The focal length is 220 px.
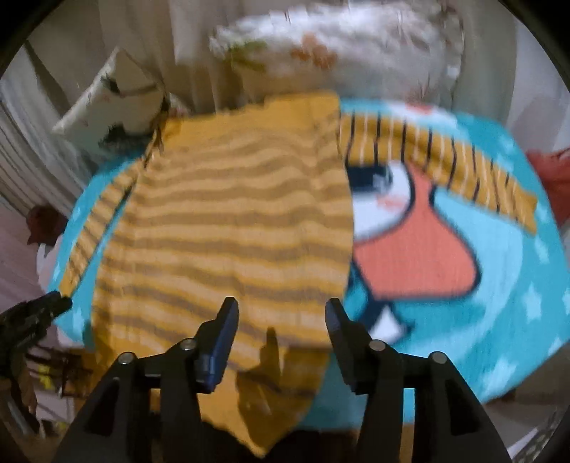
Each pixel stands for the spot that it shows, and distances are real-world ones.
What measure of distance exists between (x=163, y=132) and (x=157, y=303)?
386 mm

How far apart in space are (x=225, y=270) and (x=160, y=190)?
21.6 cm

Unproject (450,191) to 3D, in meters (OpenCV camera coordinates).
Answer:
(0.221, -0.070, 0.217)

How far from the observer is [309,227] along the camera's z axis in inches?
8.50

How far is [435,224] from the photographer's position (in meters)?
0.207

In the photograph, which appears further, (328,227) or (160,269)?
(160,269)

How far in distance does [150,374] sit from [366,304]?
0.182 m

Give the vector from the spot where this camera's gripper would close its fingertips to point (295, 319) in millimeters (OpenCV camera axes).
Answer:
(12, 31, 59)

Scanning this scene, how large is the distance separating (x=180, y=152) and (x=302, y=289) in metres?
0.350

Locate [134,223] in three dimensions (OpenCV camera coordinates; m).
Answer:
(-0.241, -0.035, 0.298)

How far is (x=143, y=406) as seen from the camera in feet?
0.160

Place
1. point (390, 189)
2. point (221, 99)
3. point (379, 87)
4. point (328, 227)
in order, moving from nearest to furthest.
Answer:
point (328, 227), point (390, 189), point (379, 87), point (221, 99)

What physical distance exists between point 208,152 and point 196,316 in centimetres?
26.8

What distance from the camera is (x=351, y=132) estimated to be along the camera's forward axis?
28.5 centimetres

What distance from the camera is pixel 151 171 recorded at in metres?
0.341

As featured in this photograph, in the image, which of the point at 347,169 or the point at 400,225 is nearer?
the point at 400,225

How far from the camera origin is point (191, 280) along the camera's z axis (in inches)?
8.97

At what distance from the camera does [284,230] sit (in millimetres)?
233

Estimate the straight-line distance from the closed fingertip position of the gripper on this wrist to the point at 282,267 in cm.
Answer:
8.6

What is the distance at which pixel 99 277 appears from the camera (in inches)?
9.66

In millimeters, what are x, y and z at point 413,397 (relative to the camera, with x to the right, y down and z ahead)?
(121, 140, 136)

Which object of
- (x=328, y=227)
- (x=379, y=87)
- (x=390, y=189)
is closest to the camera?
(x=328, y=227)

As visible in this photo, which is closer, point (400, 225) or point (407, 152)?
point (400, 225)

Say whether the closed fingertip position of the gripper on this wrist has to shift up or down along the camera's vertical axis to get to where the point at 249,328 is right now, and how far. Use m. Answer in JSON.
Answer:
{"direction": "down", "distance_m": 0.042}

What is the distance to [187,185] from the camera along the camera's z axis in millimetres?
311

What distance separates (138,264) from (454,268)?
15.78 inches

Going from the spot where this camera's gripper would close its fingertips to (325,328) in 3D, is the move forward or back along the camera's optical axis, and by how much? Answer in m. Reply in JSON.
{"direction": "forward", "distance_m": 0.050}
